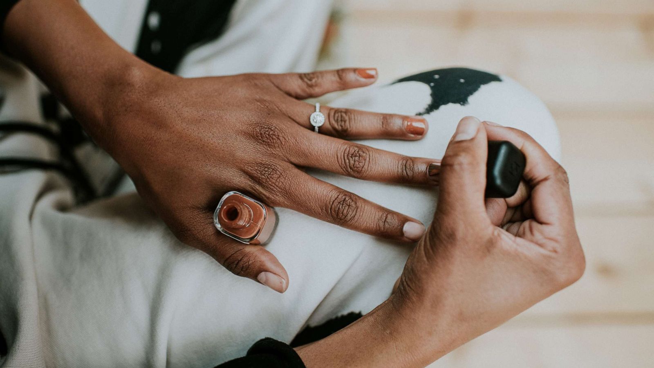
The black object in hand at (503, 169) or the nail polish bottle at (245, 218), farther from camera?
Given the black object in hand at (503, 169) and the nail polish bottle at (245, 218), the farther one from the lens is the nail polish bottle.
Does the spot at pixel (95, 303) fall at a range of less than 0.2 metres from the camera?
no
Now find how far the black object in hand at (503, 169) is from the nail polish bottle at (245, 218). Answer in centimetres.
The black object in hand at (503, 169) lies at a distance from the nail polish bottle at (245, 218) of about 12.5 centimetres.
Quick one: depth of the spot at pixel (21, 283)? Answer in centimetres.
The estimated depth of the spot at pixel (21, 283) from the camera is 25.6 centimetres.
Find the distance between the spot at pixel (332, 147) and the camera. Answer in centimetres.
The spot at pixel (332, 147) lies at roughly 26.5 centimetres from the camera.
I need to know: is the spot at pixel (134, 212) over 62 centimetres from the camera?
no
